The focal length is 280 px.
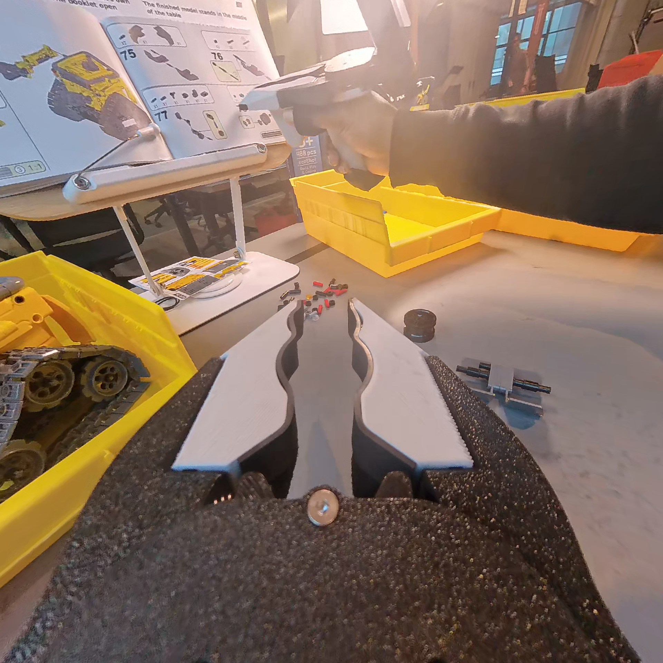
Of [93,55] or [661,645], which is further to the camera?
[93,55]

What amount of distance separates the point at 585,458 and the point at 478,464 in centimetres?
17.1

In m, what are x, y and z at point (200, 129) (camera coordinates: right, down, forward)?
(-0.143, -0.221, 0.304)

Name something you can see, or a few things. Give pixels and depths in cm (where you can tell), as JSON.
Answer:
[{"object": "yellow divided bin", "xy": [394, 229]}, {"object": "black wheel", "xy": [419, 324], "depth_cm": 26.6}, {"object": "yellow tracked model", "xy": [54, 376], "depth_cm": 19.9}]

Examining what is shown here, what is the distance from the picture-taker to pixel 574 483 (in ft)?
0.532

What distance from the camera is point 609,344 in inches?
9.52

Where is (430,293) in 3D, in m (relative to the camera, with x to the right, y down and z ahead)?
(0.122, -0.047, 0.343)

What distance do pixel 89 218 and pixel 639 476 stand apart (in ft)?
7.997

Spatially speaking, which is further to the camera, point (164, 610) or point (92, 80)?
point (92, 80)

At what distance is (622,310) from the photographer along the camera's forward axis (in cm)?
27.5

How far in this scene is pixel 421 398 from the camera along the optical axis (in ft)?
0.264

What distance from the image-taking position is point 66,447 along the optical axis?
0.211 m

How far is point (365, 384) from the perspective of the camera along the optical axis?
0.292 ft

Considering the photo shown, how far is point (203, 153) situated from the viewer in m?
0.305

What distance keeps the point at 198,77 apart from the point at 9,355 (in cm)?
32.6

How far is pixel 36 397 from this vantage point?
0.191 m

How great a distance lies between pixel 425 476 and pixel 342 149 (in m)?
0.363

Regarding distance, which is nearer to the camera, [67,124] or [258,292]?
[67,124]
